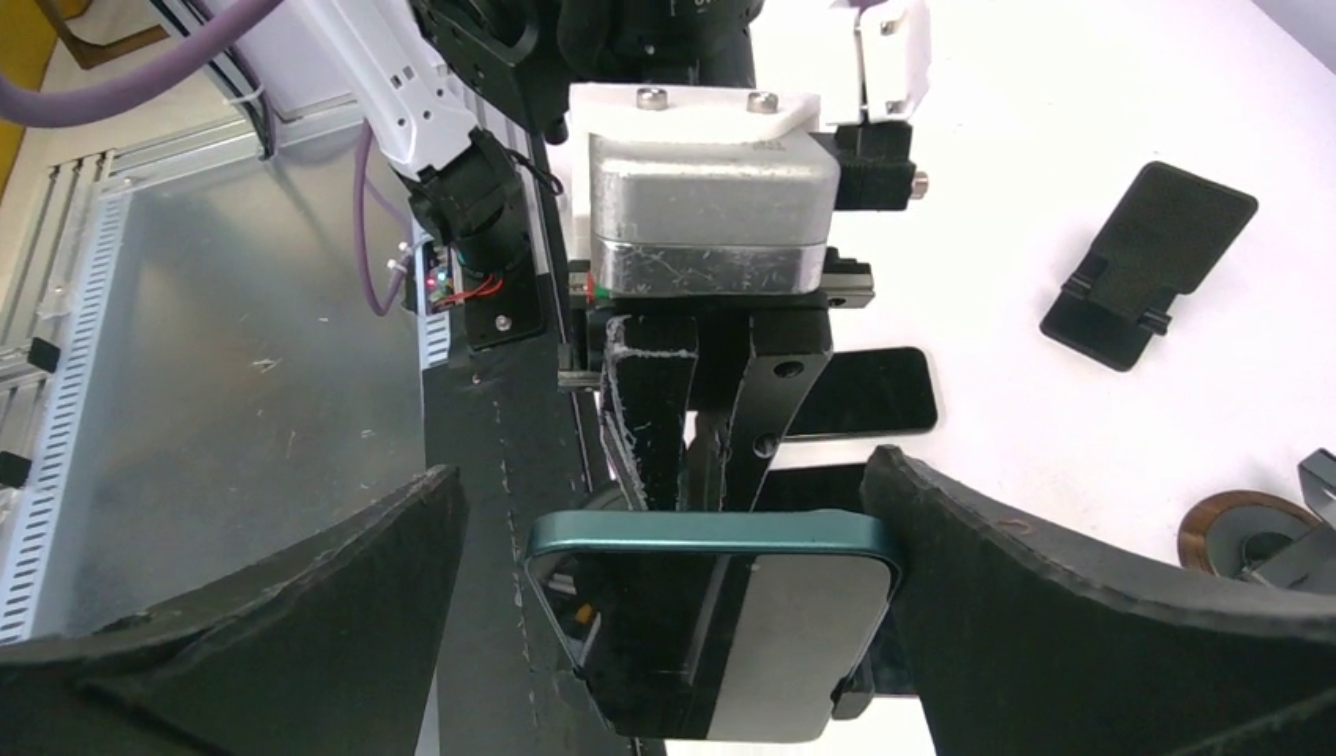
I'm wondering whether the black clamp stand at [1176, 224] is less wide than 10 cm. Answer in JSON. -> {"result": true}
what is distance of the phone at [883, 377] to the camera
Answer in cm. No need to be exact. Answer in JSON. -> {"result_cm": 53}
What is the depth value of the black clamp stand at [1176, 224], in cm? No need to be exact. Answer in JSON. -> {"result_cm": 44}
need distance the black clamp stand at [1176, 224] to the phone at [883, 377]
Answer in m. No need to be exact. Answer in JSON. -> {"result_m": 0.21}
